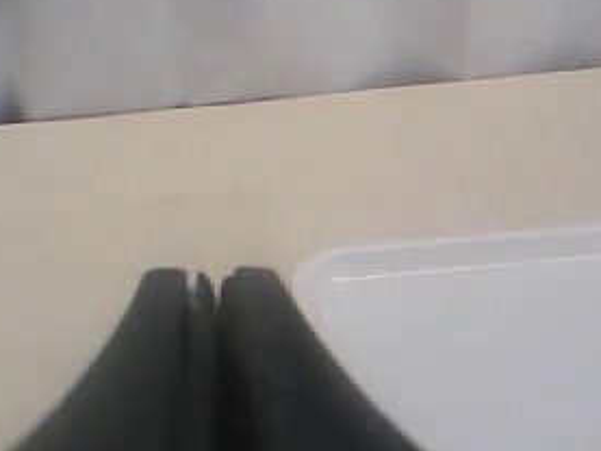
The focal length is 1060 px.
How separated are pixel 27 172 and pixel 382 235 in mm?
237

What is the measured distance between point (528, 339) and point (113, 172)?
11.22 inches

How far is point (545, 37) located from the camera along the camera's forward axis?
0.743 metres

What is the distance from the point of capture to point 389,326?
50.9 centimetres

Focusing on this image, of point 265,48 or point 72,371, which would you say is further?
point 265,48

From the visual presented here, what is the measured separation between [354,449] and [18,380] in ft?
1.413

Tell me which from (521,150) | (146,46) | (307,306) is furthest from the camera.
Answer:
(146,46)

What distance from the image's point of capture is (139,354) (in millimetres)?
93

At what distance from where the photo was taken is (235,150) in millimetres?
678

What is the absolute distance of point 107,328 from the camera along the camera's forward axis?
51.9 centimetres

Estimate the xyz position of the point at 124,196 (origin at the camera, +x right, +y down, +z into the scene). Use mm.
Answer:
(-105, -17, 632)

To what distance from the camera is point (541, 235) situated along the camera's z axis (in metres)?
0.556

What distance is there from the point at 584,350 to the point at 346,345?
0.103m

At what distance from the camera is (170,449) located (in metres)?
0.079

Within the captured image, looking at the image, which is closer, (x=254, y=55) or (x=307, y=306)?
(x=307, y=306)

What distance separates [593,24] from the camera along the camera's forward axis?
0.741m

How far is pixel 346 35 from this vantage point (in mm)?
723

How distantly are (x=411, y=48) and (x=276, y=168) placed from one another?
15.0 cm

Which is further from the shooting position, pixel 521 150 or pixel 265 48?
pixel 265 48

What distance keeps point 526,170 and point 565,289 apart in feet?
0.405

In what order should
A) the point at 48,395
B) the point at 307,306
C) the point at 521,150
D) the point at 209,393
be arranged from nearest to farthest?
the point at 209,393
the point at 48,395
the point at 307,306
the point at 521,150

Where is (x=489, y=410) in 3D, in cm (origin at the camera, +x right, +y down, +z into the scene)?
(7.7, 7.5, 45.7)

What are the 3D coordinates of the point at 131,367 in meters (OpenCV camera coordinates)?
(-0.014, 0.012, 0.091)
